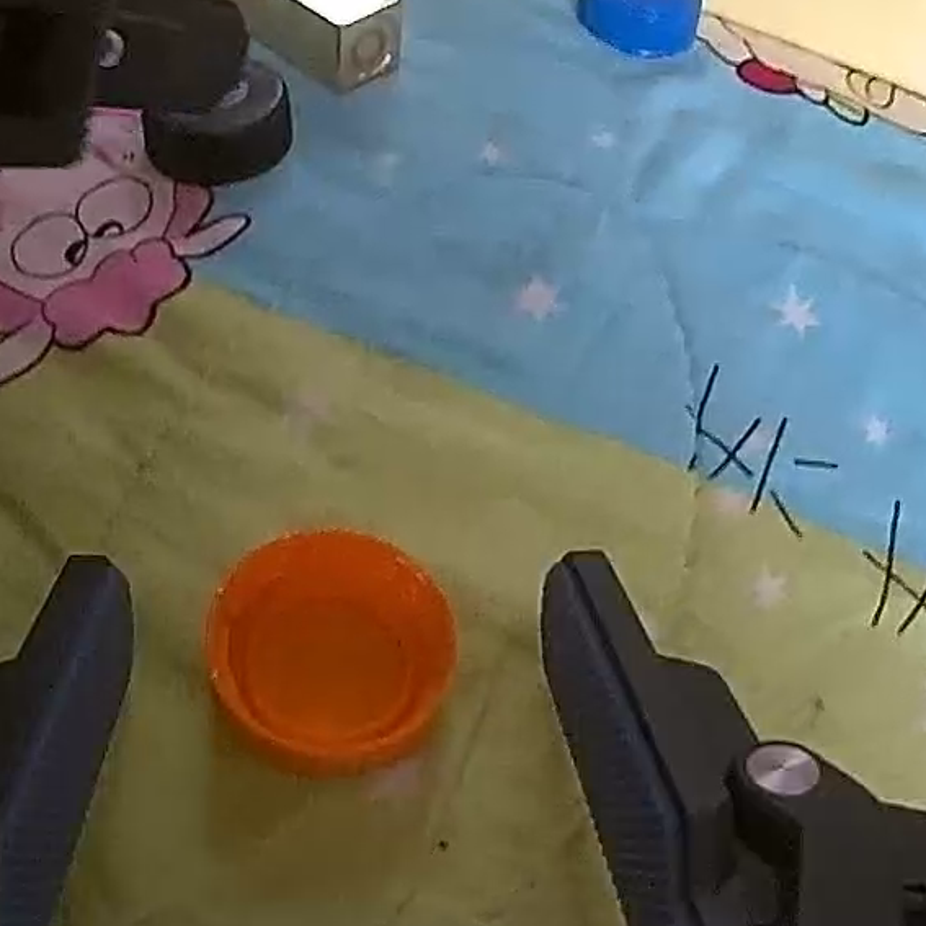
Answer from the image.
Question: Is more or less of the black cap at (229, 142) found on the photo's left half than on its right half?
Answer: more

Question: If depth keying removed only the more distant of the black cap at (229, 142) and the orange cap at (332, 649), would the orange cap at (332, 649) stay in the picture?
Answer: yes

Question: A list sorted from nearest to farthest from the camera puts the black cap at (229, 142) before the orange cap at (332, 649). Is that order correct or wrong?
Answer: wrong

